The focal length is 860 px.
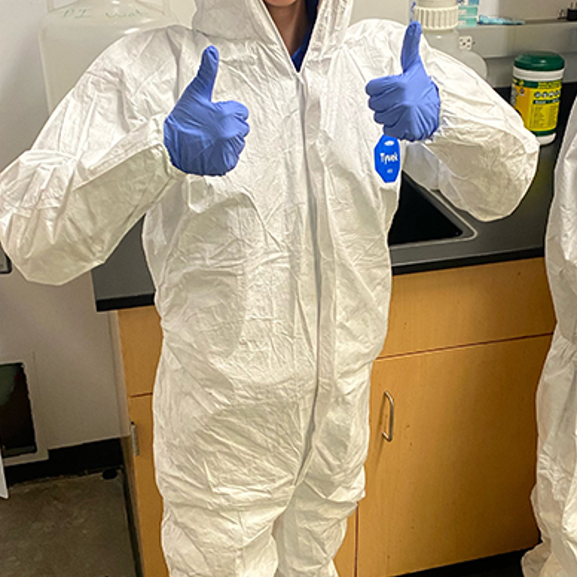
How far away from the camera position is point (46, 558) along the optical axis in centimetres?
199

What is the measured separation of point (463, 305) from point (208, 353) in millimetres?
579

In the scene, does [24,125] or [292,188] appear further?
[24,125]

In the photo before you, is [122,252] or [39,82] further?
[39,82]

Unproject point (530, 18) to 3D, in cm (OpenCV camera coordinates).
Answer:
(58, -64, 204)

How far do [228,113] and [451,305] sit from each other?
717 millimetres

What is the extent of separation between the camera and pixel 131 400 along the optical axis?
4.95ft

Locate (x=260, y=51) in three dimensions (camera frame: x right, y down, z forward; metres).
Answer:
(-0.04, -0.30, 1.11)

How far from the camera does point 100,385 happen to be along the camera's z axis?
2.13 meters

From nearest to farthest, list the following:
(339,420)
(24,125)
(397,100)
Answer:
(397,100)
(339,420)
(24,125)

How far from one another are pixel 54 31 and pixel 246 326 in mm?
835

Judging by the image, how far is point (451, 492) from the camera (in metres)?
1.76

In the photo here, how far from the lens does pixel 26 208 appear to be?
1.05 meters

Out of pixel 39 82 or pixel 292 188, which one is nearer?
pixel 292 188

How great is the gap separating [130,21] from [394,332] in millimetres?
774

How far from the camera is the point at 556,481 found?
1.48 metres

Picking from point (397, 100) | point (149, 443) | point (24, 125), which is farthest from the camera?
point (24, 125)

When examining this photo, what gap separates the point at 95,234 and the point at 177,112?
0.60 feet

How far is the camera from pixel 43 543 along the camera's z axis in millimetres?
2028

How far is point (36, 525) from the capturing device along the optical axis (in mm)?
2078

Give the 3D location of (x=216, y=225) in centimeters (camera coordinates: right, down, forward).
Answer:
(-9, -8, 113)

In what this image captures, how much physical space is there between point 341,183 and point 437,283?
0.43 m

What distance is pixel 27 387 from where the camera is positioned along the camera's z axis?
2070mm
